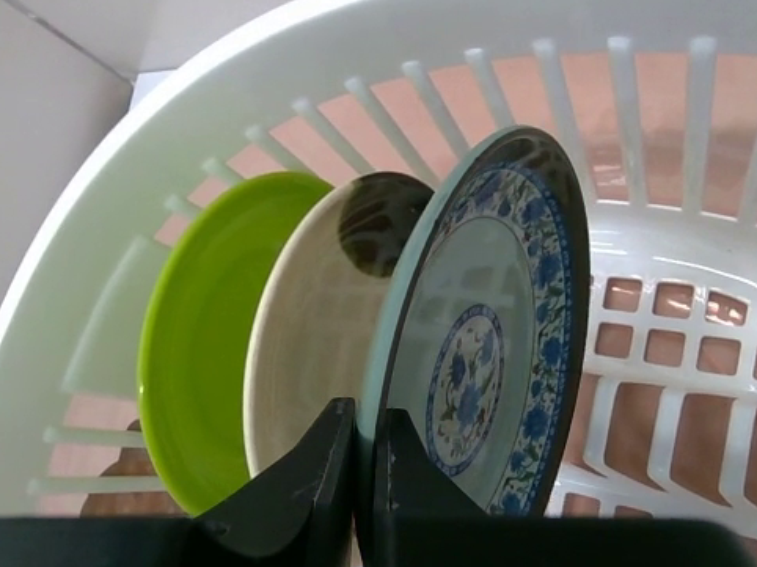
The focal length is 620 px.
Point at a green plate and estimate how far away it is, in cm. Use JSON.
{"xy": [203, 303], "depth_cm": 21.7}
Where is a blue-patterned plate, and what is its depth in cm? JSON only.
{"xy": [479, 338], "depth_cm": 19.1}
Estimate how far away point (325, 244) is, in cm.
20.3
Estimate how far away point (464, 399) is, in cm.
18.8
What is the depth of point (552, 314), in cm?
22.2
